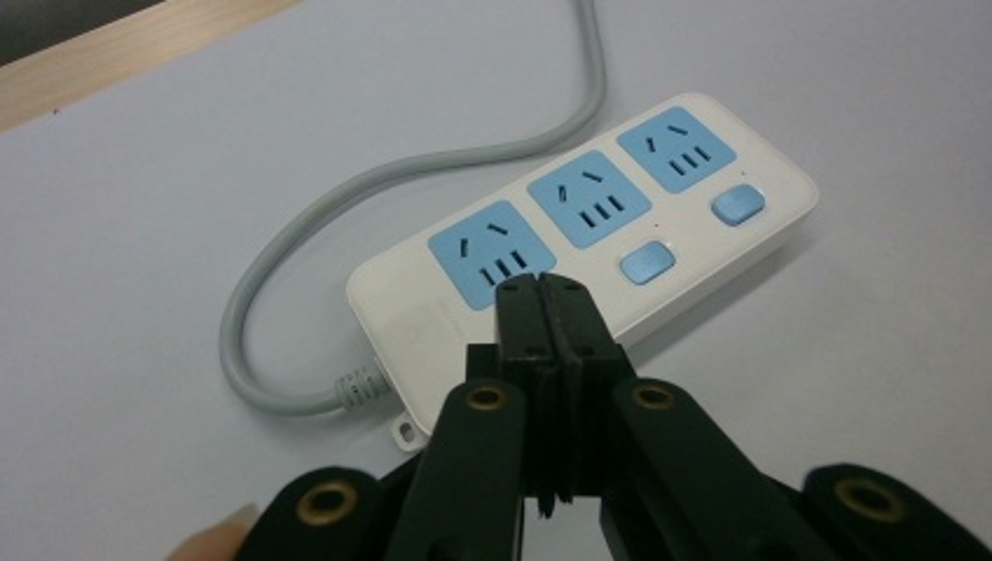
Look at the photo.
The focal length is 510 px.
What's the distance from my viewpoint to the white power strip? 18.3 cm
